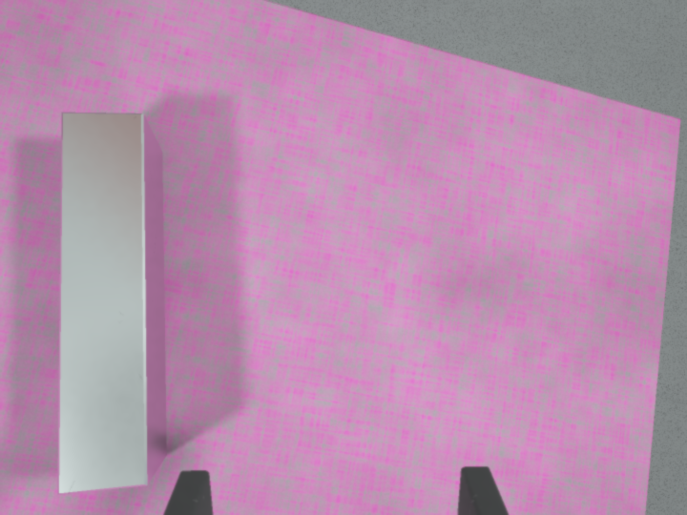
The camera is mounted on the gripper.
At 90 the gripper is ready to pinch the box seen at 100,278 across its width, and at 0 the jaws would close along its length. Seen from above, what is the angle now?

87 degrees

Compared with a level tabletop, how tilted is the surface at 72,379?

0 degrees

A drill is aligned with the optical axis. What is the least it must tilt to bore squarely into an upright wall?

77 degrees

